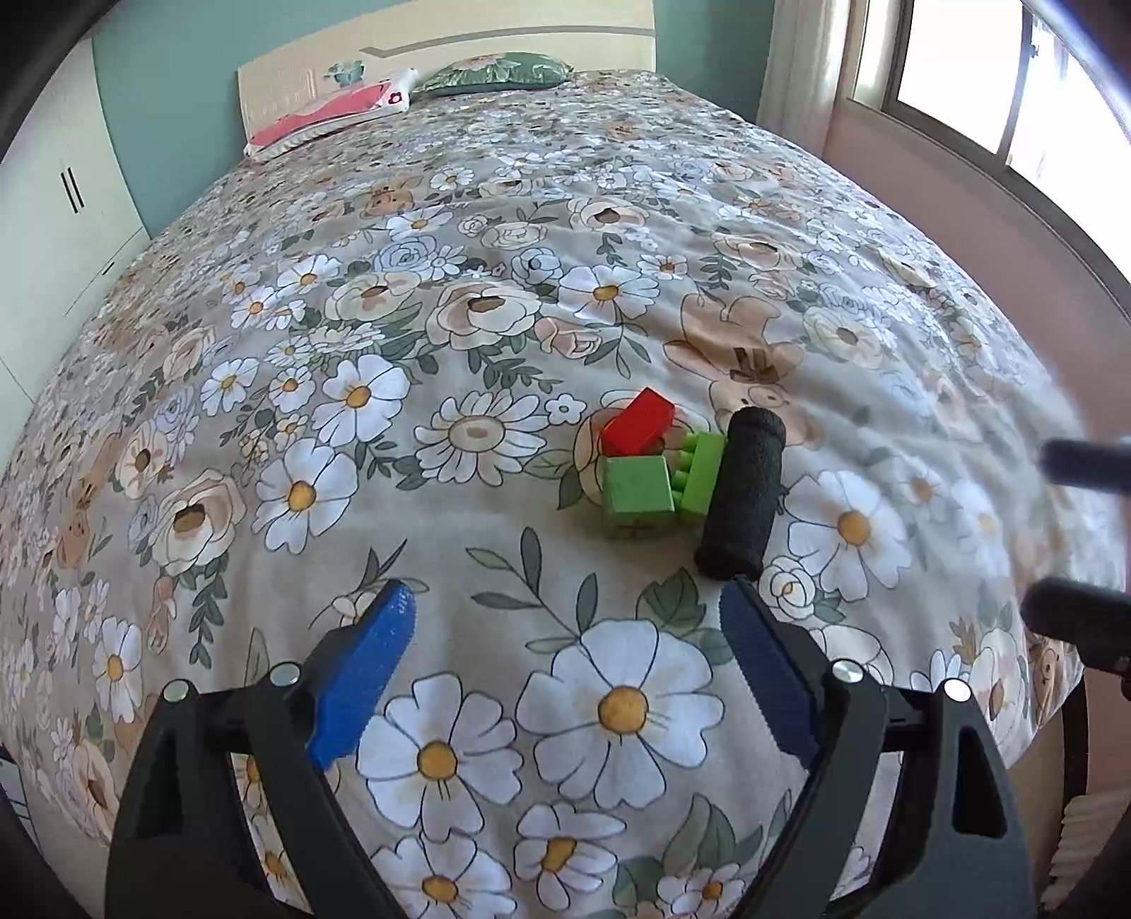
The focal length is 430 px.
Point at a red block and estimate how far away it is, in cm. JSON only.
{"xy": [636, 423], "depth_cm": 22.1}
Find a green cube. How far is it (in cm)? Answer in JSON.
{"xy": [638, 490], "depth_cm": 19.5}
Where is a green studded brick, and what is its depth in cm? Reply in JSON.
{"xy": [700, 471], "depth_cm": 20.3}
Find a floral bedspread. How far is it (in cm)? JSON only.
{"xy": [495, 297], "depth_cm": 32.1}
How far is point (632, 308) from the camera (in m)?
0.31
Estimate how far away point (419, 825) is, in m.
0.13
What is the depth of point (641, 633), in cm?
17.6
